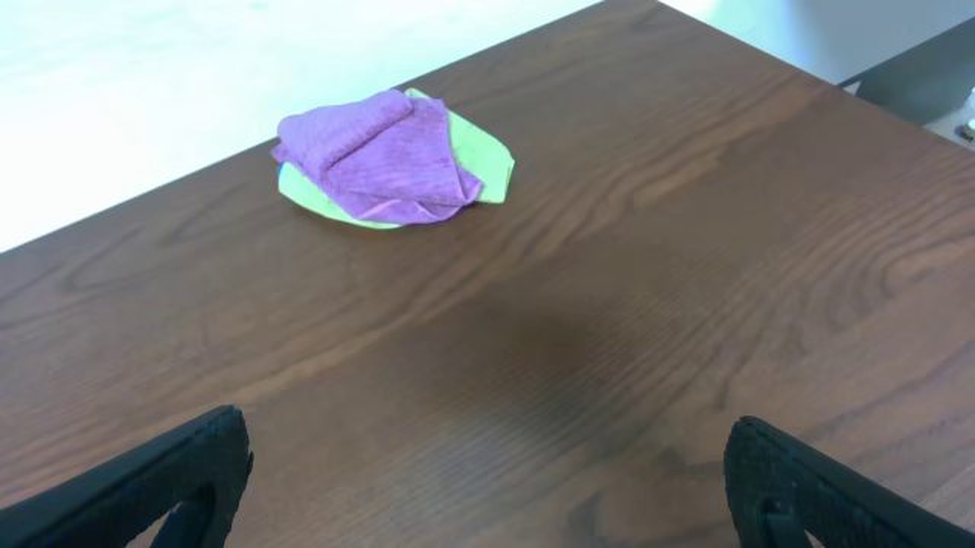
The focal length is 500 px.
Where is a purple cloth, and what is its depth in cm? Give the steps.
Location: (367, 146)
Edges: (360, 102), (389, 222)
Span in the image = √((389 - 360)² + (222 - 102)²) = 123 px
Real span ≈ 12.2 cm
Depth = focal length · real span / span in the image = 500 · 12.2 / 123 = 49.6 cm
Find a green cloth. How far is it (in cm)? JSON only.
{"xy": [482, 154], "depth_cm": 48.5}
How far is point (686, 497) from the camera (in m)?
0.303
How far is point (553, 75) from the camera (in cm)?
60.4
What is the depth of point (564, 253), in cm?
43.3
